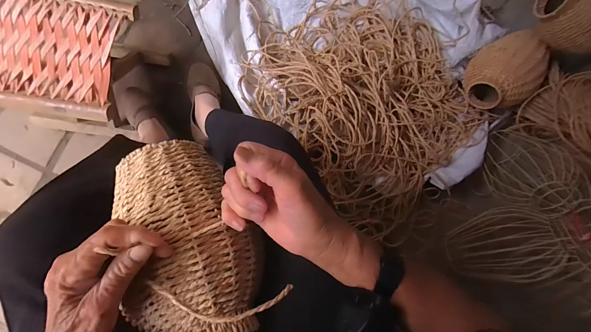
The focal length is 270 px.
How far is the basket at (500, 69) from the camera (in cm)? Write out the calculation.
Edges: (464, 72), (547, 71)
Actual size ≈ 22.7 cm
Size in the image = √((547 - 464)² + (72 - 71)²) = 83 px
Depth = focal length · actual size / size in the image = 270 · 22.7 / 83 = 73.8 cm
